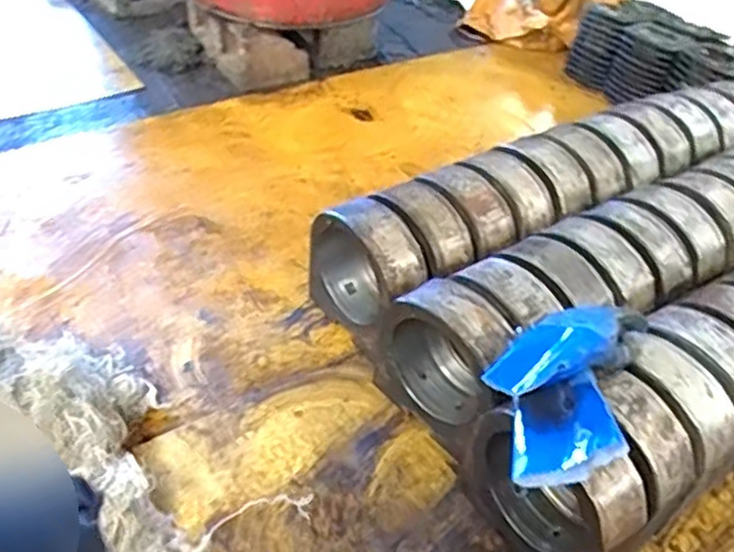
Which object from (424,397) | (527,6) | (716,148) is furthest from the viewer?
(527,6)

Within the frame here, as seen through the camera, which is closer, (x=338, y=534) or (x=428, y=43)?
(x=338, y=534)

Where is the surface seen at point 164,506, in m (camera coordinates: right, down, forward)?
(-0.283, 0.323, 1.000)

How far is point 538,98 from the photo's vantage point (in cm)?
203.9

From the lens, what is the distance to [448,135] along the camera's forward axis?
70.49 inches

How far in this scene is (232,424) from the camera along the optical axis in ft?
3.658

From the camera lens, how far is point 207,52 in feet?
6.285

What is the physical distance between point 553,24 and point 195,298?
140.2 centimetres

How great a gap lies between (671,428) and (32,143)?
136.6cm

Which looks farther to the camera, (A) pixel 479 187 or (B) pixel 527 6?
(B) pixel 527 6

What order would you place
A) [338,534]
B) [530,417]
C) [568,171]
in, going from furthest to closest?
[568,171], [338,534], [530,417]

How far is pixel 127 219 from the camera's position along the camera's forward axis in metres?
1.443

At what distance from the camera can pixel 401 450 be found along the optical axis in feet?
3.620

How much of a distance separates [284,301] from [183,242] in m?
0.250

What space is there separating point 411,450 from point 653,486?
0.368m

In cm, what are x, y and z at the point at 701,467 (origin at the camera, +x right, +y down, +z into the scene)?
(42.6, 24.3, 90.0)

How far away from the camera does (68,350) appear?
3.517ft

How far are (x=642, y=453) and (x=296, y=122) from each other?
117.4 cm

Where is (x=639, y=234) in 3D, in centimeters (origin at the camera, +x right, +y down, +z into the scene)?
(44.6, -6.7, 116.9)

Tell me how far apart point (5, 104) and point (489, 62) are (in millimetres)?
1265

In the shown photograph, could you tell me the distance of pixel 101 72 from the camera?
1795 millimetres

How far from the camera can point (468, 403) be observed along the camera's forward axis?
110.0cm

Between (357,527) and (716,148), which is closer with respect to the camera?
(357,527)
